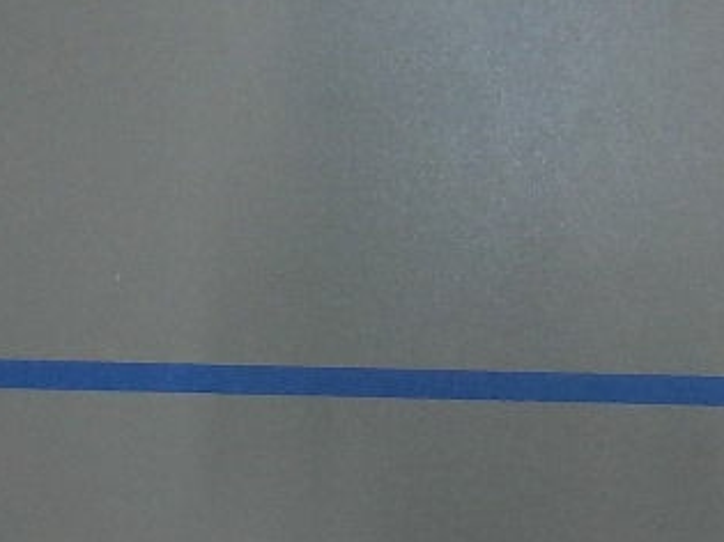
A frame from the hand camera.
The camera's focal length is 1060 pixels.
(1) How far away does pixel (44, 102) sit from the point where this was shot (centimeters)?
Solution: 40.5 centimeters
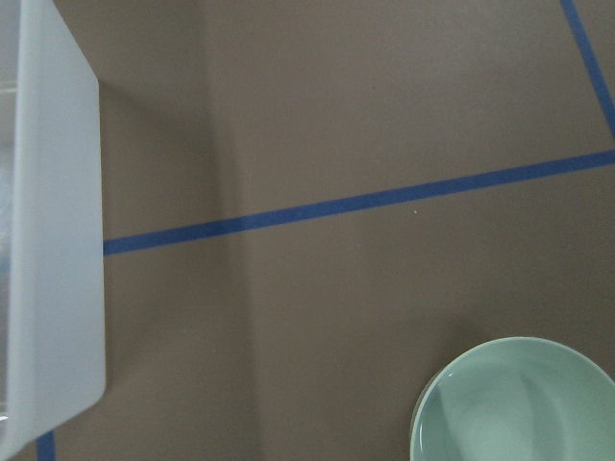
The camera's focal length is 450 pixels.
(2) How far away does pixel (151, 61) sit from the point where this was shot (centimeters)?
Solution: 30.4 centimeters
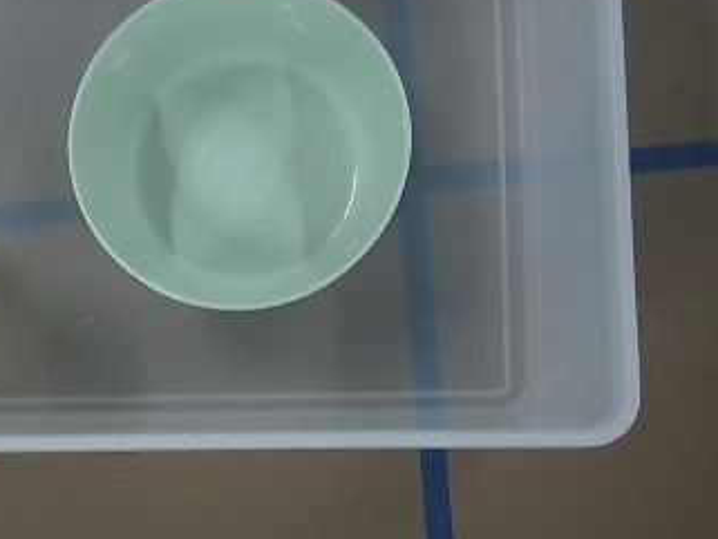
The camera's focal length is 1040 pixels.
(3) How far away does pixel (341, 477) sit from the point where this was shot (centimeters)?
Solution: 38.1 centimeters
